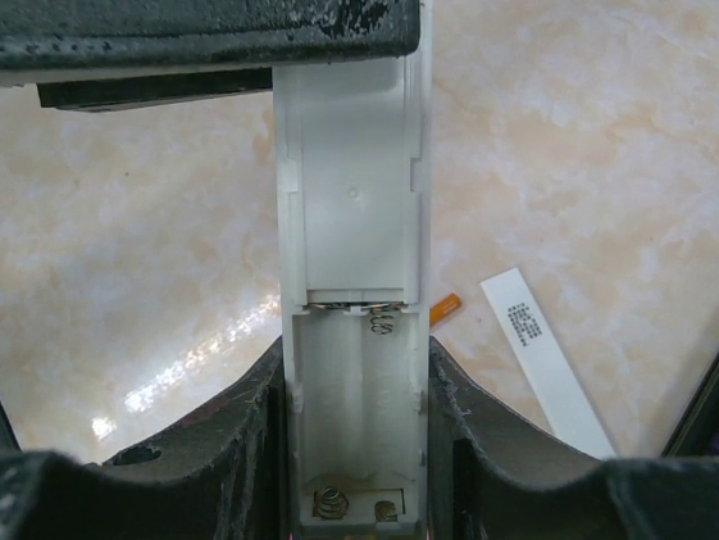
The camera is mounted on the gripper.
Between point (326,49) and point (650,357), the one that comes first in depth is point (326,49).
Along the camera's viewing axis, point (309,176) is 10 centimetres out.
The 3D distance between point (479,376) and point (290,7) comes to 31 centimetres.
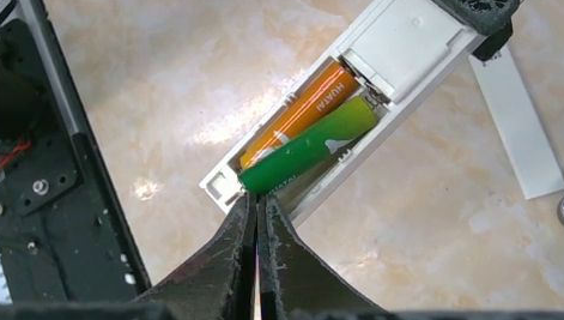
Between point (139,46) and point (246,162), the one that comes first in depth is point (246,162).
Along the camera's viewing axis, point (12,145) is 47 centimetres out.
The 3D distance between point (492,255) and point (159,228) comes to 26 centimetres.
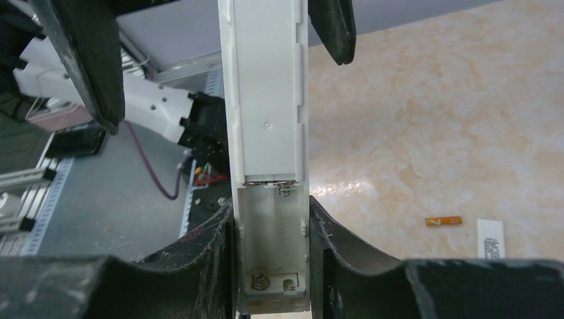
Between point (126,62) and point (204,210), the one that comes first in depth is point (204,210).
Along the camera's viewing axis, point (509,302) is 3 centimetres out.
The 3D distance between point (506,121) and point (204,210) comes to 50 centimetres.
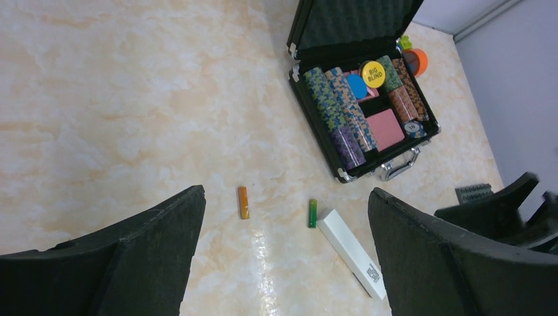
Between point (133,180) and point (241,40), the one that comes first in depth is point (133,180).
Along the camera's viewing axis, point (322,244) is 43 centimetres out.
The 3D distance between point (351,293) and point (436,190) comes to 30 centimetres.
